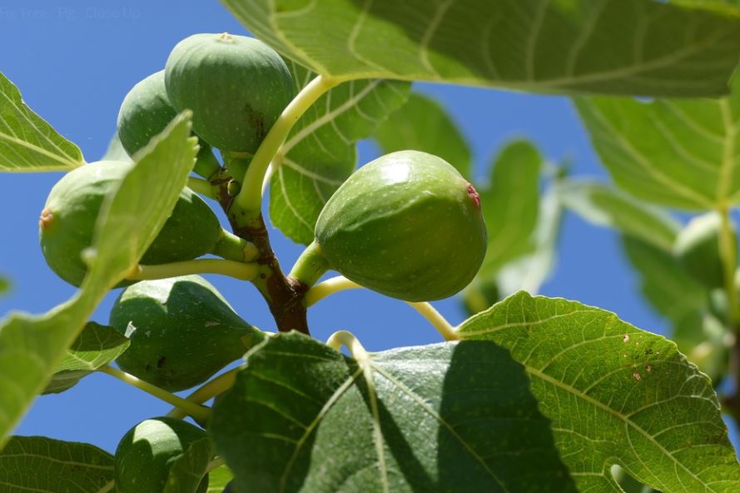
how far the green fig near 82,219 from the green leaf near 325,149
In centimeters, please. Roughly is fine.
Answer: About 14 cm.
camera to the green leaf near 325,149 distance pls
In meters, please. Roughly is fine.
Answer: About 0.50 m.
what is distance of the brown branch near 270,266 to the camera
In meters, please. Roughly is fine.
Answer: About 0.42 m.
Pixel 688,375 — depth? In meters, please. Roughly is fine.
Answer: About 0.42 m.
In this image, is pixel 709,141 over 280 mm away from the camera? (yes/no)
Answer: Yes.
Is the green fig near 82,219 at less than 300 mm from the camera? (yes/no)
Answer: No.
